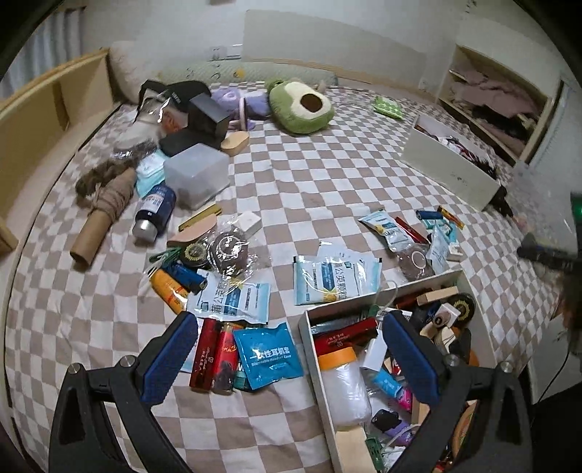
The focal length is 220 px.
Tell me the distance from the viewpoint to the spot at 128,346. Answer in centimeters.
Approx. 19.6 cm.

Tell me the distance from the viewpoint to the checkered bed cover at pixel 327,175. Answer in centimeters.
Approx. 45.1 cm.

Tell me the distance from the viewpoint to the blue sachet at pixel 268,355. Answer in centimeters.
Approx. 21.2 cm.

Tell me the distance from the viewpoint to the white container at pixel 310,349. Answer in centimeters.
Approx. 20.3 cm.

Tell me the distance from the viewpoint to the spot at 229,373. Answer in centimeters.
Approx. 20.2 cm.

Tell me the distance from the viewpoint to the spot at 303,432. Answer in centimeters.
Approx. 17.5 cm.

